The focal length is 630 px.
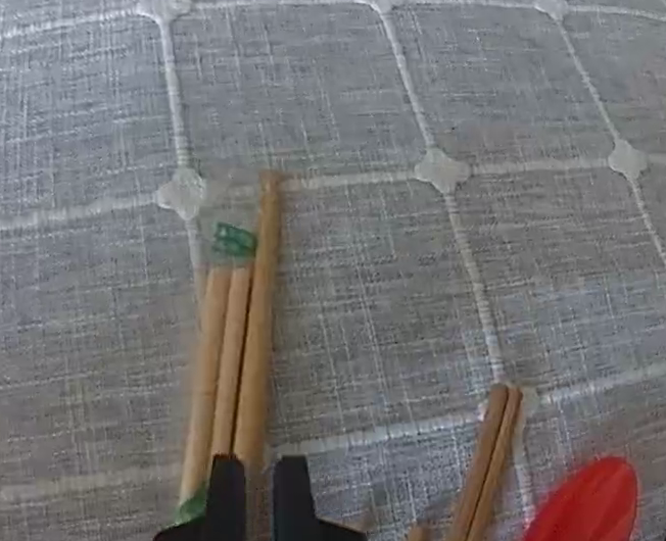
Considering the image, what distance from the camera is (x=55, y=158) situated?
0.521 feet

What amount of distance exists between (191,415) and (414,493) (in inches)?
2.21

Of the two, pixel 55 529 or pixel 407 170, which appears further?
pixel 407 170

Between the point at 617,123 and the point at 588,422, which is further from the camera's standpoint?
the point at 617,123

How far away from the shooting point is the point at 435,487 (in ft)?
0.475

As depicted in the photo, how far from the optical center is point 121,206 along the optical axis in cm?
15.7

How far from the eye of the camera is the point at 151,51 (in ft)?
0.582

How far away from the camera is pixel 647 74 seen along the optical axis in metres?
0.218

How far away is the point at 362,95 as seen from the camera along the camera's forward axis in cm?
18.6

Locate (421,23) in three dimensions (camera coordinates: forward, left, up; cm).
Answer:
(20.2, -3.2, 8.4)

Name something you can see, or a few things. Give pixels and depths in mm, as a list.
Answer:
- red plastic spoon (577, 529): 139 mm

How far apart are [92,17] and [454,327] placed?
144 mm

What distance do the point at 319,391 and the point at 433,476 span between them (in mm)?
35

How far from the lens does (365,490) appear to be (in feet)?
0.464

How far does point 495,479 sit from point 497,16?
0.522 feet

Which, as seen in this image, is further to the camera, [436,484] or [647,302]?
[647,302]

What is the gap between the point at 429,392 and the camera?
15.4 cm

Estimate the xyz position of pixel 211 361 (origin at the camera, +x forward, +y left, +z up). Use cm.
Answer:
(14.3, 2.8, -2.1)
